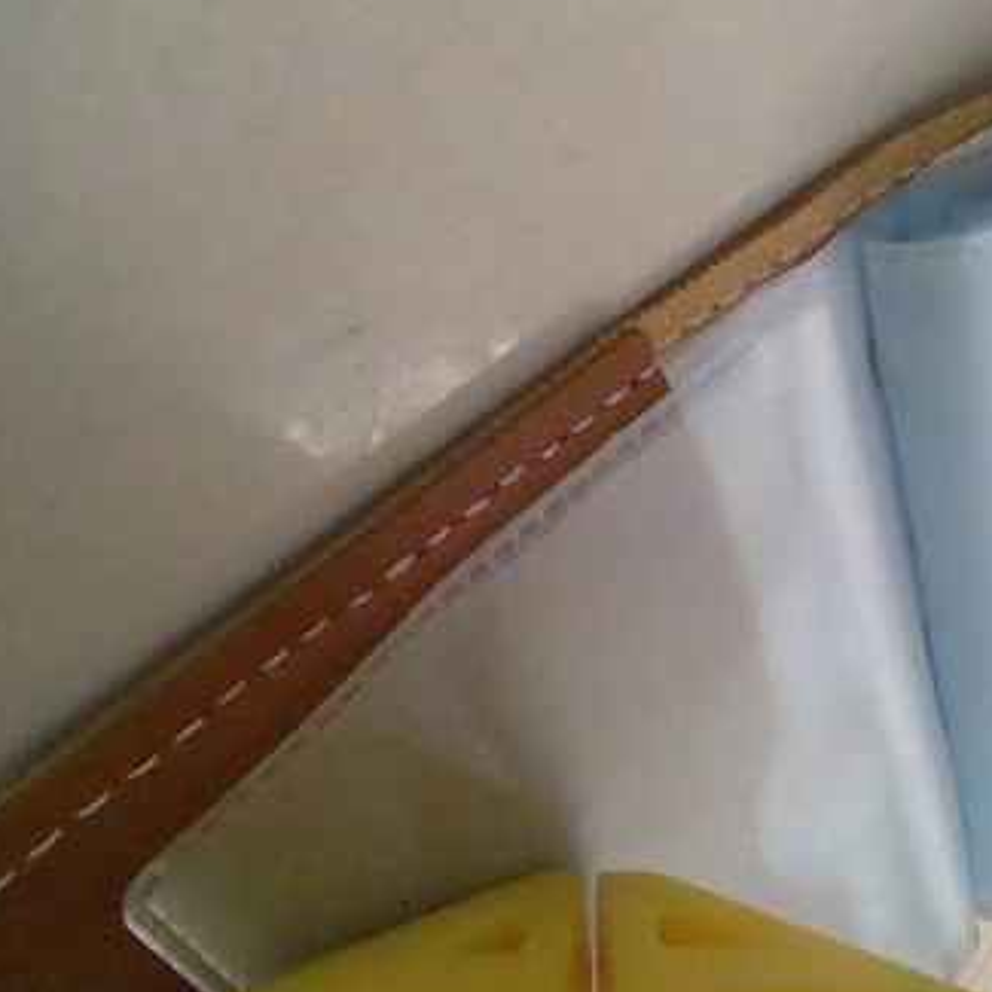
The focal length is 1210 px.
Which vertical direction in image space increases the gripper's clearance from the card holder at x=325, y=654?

Down

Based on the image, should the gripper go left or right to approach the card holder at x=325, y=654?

Left

